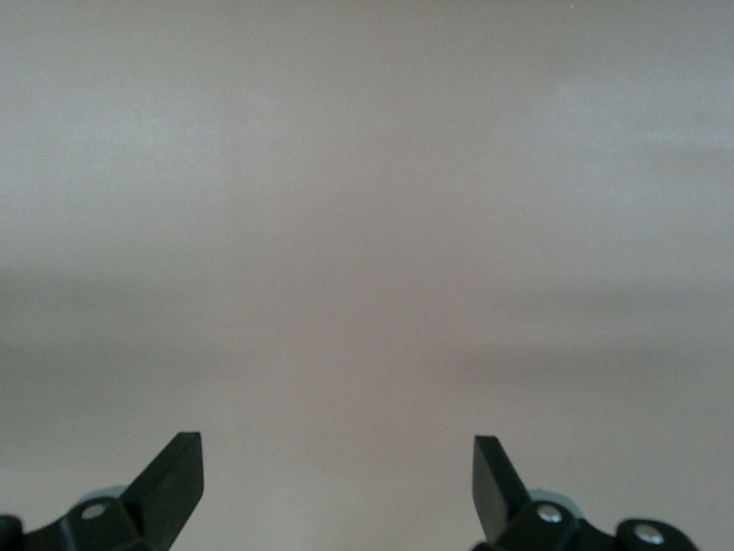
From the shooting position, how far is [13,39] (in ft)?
1.607

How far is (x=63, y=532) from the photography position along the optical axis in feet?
0.330

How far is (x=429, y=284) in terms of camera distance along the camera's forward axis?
514mm

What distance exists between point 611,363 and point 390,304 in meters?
0.263

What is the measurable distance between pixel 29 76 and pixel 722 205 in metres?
0.757

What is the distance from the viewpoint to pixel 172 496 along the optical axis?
127 millimetres

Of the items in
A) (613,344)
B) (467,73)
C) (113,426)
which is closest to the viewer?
(467,73)

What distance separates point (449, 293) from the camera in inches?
20.26

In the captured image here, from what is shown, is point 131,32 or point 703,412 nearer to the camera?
point 131,32

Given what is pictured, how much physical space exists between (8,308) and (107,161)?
0.212m

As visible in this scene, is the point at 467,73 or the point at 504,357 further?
the point at 504,357

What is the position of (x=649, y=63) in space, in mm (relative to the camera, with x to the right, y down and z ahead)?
(292, -218, 468)

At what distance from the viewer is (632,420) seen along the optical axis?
0.529 m

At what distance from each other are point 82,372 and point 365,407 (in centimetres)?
33.7

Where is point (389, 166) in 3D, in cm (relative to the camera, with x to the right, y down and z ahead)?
(2.4, -11.7, 49.5)

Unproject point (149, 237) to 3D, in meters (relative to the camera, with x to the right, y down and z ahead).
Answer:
(-0.243, -0.042, 0.518)

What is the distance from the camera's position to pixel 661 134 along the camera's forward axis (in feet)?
1.568

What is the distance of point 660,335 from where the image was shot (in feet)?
1.680

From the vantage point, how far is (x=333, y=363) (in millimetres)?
533

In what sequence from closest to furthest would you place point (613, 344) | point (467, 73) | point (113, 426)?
1. point (467, 73)
2. point (613, 344)
3. point (113, 426)

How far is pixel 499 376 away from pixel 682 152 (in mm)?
310

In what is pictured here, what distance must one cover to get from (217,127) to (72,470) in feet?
1.494
